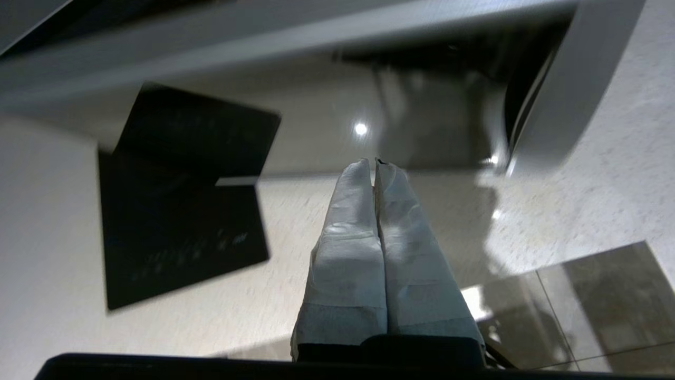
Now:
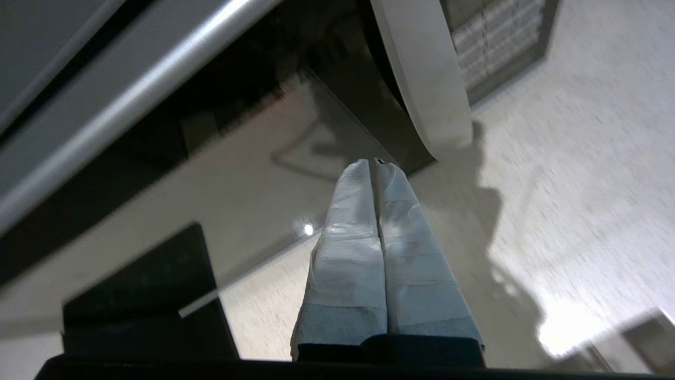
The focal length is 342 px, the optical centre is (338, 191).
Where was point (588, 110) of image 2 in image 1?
[640, 58]
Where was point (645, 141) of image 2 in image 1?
out of view
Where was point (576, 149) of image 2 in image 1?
[617, 90]
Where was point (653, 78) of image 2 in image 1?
out of view
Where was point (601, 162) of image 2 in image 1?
[636, 105]
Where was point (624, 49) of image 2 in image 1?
out of view
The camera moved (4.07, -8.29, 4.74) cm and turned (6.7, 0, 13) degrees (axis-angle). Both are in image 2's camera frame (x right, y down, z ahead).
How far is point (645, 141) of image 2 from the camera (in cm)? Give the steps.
Match in image 1: out of view, so can't triangulate
Estimated depth: about 28.1 cm
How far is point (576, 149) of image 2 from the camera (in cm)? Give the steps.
Match in image 1: (617, 90)
Lens distortion: small
Without the rotation = (617, 90) rotated by (-6.7, 0, -13) degrees = (582, 75)
Parallax in y = 75 - 149 = -74 px
Pixels from centre = 75 - 191 = -116 px
Depth = (focal length * move down - pixels from centre * move ahead) / parallax = (342 * (-8.29) - (-116) * 4.74) / (-74) = (-2835.18 - (-549.84)) / (-74) = -2285.34 / (-74) = 30.9 cm
